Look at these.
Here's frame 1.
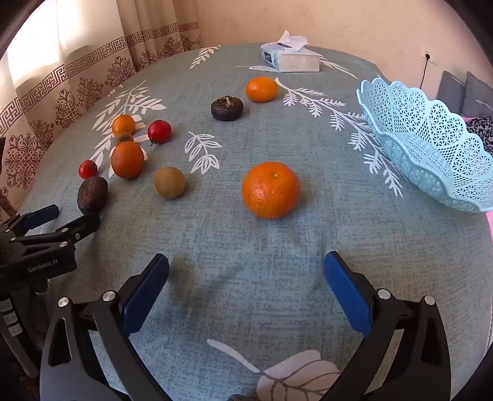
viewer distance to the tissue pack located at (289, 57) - 10.8 inches
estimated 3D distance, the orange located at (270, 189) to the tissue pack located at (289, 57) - 12.6 inches
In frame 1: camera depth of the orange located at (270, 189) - 4.4 inches
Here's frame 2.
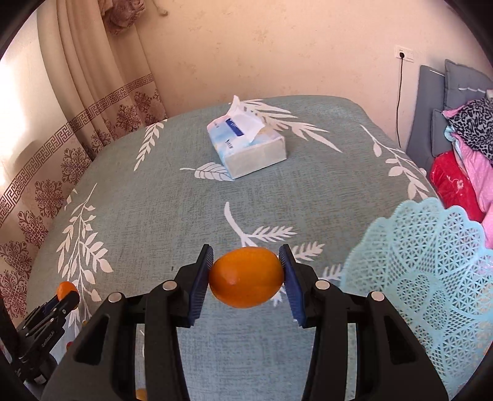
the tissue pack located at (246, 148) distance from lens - 9.6 inches
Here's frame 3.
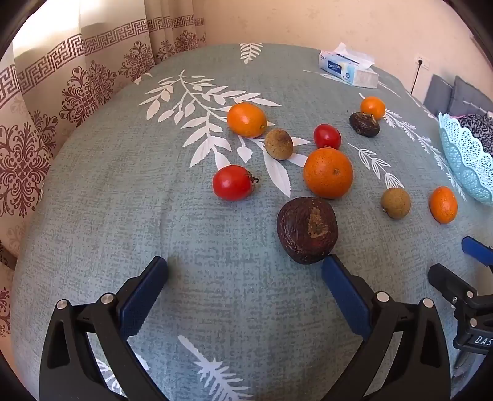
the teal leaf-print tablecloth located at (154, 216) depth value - 5.0 inches
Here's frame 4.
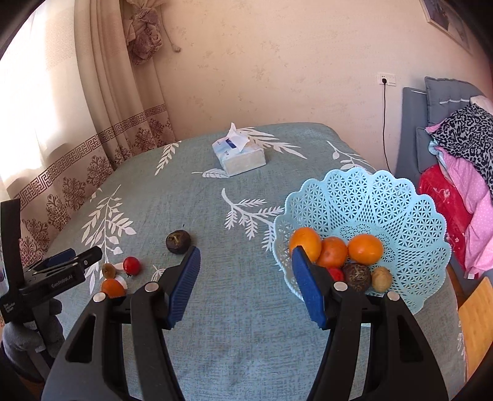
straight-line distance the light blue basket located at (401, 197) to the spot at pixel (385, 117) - 51.0 inches
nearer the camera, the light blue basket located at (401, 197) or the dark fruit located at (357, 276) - the dark fruit
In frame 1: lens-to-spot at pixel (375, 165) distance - 6.0 inches
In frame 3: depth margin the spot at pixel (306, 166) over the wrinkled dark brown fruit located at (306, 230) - 1.2 inches
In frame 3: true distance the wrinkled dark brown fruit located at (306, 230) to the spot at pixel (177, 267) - 3.2 inches
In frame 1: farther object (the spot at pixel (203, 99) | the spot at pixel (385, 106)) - the spot at pixel (203, 99)
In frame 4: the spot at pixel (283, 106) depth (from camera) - 41.3 inches
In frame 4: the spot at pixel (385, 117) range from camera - 39.2 inches
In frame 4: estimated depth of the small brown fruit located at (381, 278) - 5.7 inches
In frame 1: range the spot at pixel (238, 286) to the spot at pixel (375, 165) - 6.5 inches
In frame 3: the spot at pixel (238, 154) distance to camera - 6.6 inches
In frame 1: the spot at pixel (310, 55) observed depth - 10.6 inches
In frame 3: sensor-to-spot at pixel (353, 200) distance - 5.3 inches
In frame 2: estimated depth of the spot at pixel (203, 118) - 15.5 inches
